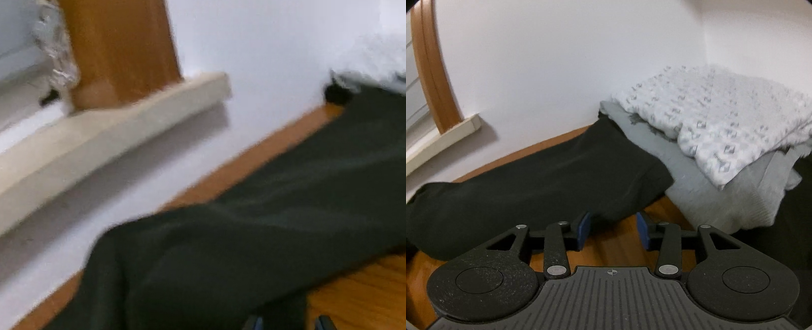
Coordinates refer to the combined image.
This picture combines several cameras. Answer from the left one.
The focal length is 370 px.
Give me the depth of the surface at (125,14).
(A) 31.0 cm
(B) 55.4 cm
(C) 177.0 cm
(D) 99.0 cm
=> A
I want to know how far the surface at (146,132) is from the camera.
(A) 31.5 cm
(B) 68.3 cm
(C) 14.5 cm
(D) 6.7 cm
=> A
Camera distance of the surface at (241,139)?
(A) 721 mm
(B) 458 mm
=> B
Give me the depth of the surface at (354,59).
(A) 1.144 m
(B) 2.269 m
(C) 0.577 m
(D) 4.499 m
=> C
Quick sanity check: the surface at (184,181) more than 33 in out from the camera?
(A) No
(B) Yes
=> A
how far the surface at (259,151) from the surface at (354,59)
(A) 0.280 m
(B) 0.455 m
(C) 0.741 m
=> A
